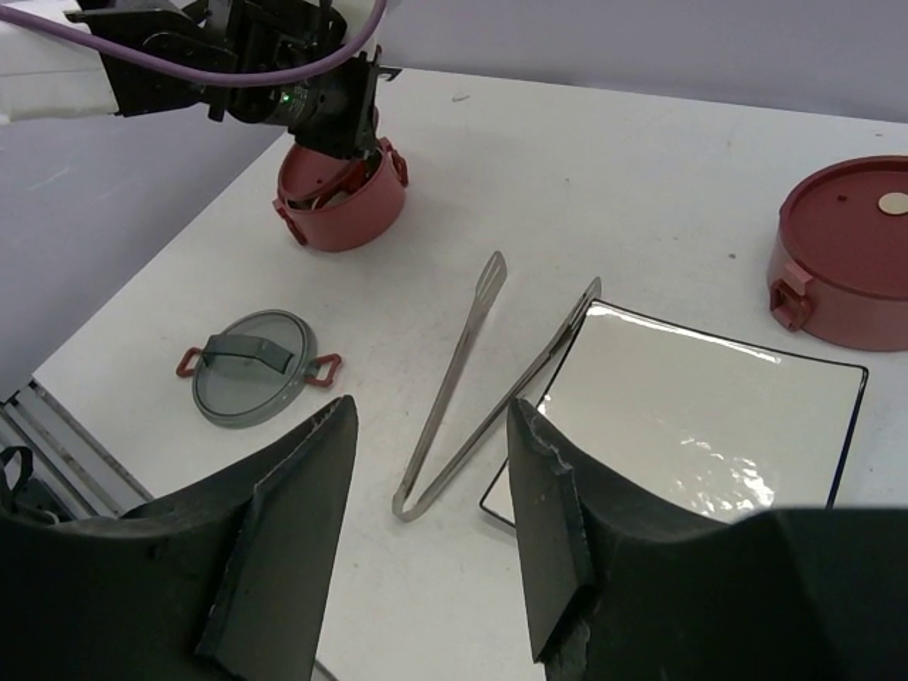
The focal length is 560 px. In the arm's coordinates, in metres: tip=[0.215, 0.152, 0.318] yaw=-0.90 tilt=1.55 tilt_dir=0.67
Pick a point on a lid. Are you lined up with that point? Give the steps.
Lid: at (843, 230)
Going straight down, the gripper lands at: (573, 633)
Gap right in the image ~ 0.248 m
Gap up in the image ~ 0.254 m
Image right, in the arm's axes = (cos(yaw), sin(yaw)) = (cos(-0.90), sin(-0.90)) = (0.622, -0.783)
Image up, in the arm's axes = (-sin(yaw), cos(yaw)) = (0.783, 0.622)
Move = gap right * image right + gap up * image up = 0.248 * (0.622, -0.783) + 0.254 * (0.783, 0.622) = (0.353, -0.036) m
New position = tip + move = (0.215, 0.152) + (0.353, -0.036) = (0.568, 0.116) m
Distance to move = sqrt(0.353**2 + (-0.036)**2) = 0.355 m
Lined up (within 0.02 m)? 0.355 >= 0.02, so no
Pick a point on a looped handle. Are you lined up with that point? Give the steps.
Looped handle: at (332, 361)
Going straight down, the gripper lands at: (573, 633)
Gap right in the image ~ -0.214 m
Gap up in the image ~ 0.267 m
Image right, in the arm's axes = (cos(yaw), sin(yaw)) = (cos(-0.90), sin(-0.90)) = (0.622, -0.783)
Image up, in the arm's axes = (-sin(yaw), cos(yaw)) = (0.783, 0.622)
Move = gap right * image right + gap up * image up = -0.214 * (0.622, -0.783) + 0.267 * (0.783, 0.622) = (0.076, 0.334) m
New position = tip + move = (0.215, 0.152) + (0.076, 0.334) = (0.291, 0.486) m
Distance to move = sqrt(0.076**2 + 0.334**2) = 0.343 m
Lined up (within 0.02 m)? 0.343 >= 0.02, so no
